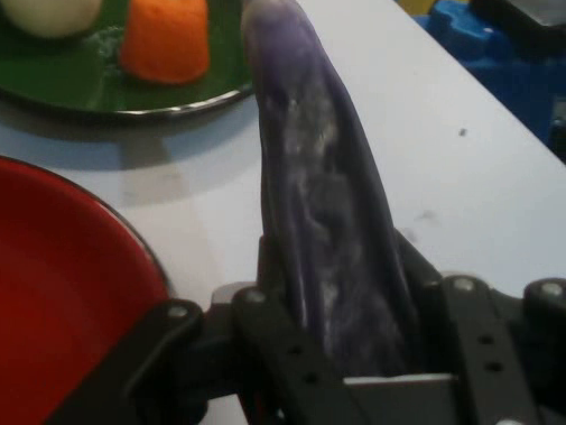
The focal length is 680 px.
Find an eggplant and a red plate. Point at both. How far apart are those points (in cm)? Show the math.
Eggplant: pixel (325, 209), depth ≈ 16.7 cm
Red plate: pixel (17, 279), depth ≈ 29.9 cm
Gap across the image ≈ 12.0 cm
Depth gap = 29.9 - 16.7 = 13.2 cm
Total distance = sqrt(gap across the image^2 + depth gap^2) = sqrt(12.0^2 + 13.2^2) = 17.8 cm
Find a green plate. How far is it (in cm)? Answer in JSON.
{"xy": [71, 77], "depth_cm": 42.7}
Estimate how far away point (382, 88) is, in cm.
45.6
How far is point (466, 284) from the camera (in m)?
0.132
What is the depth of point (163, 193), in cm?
35.8
